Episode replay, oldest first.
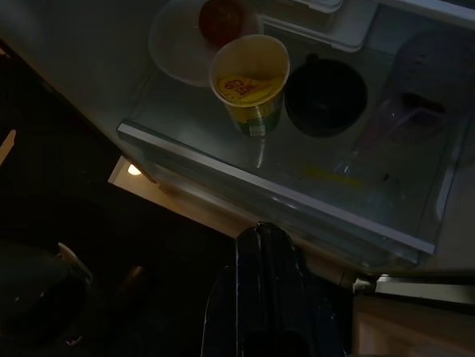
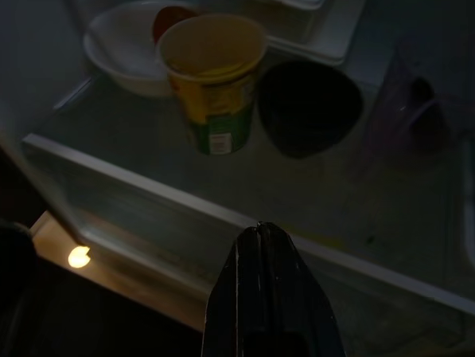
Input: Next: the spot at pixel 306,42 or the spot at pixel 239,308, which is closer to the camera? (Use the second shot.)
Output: the spot at pixel 239,308
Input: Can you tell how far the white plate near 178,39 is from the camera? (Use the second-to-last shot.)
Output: about 17.3 inches
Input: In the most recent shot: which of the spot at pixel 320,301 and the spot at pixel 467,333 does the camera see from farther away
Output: the spot at pixel 467,333
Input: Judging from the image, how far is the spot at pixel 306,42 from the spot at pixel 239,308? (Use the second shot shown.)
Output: about 13.1 inches
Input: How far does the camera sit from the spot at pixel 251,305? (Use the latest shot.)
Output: about 2.9 inches
